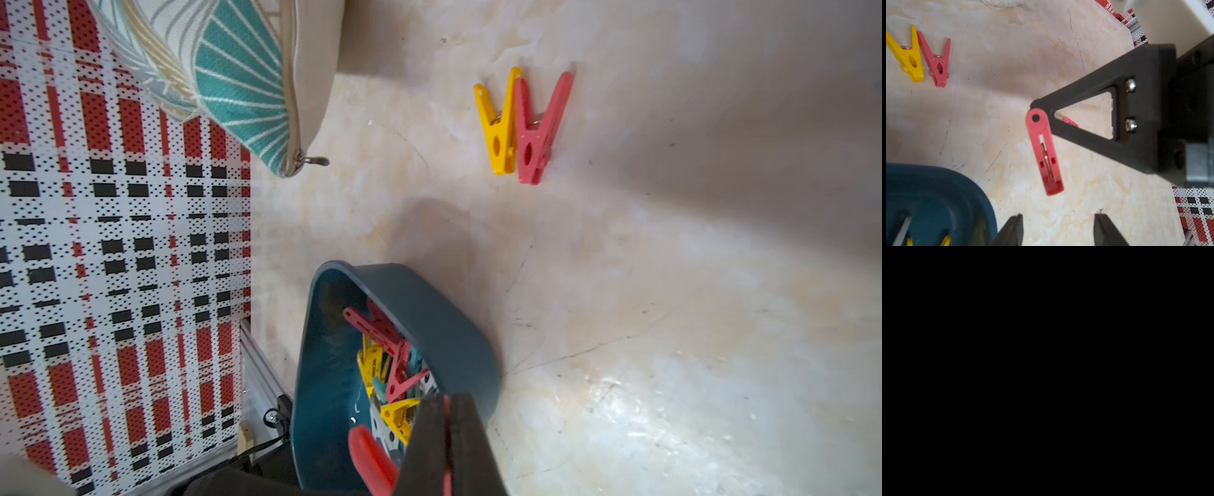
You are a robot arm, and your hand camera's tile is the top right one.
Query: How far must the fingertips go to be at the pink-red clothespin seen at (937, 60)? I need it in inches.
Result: About 7.3 inches
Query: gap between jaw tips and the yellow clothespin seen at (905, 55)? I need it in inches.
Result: About 7.6 inches
